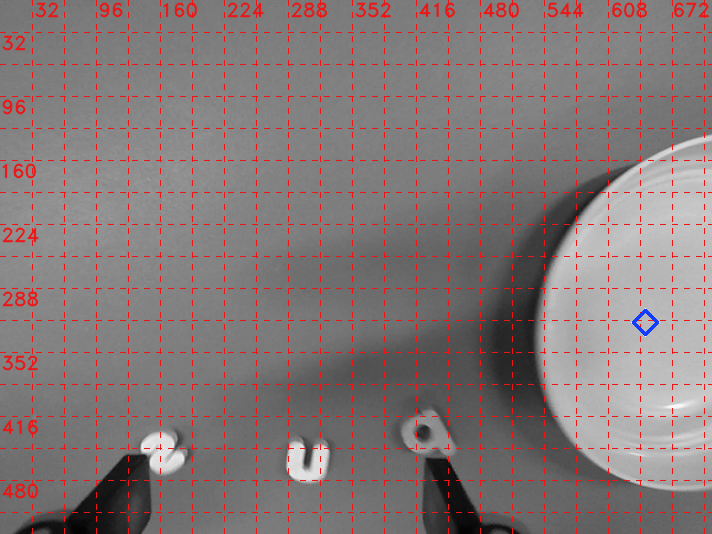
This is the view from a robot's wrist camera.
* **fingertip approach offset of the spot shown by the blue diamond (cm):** 11.5
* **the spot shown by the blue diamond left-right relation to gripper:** right
